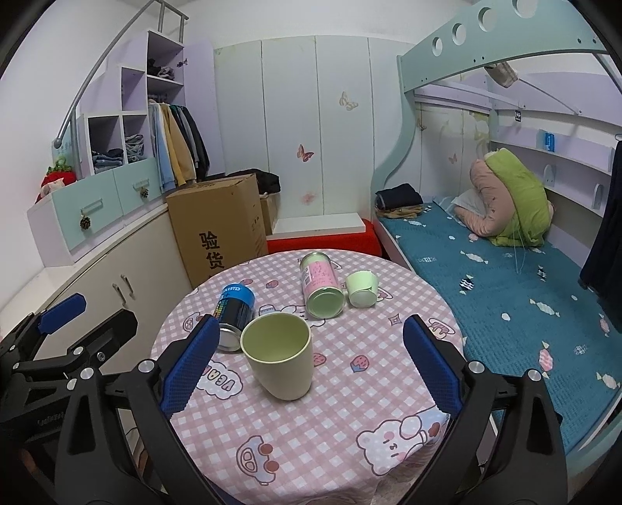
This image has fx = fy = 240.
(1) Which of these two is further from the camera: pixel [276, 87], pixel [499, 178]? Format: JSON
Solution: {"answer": "pixel [276, 87]"}
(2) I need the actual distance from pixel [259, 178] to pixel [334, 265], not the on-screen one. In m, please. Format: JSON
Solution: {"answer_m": 1.16}
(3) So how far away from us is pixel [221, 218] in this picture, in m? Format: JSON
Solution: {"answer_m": 1.13}
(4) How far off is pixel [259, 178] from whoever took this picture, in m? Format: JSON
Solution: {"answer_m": 1.53}
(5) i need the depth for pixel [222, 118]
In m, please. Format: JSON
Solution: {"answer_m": 1.53}
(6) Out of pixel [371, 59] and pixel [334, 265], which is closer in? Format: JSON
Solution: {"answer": "pixel [334, 265]"}
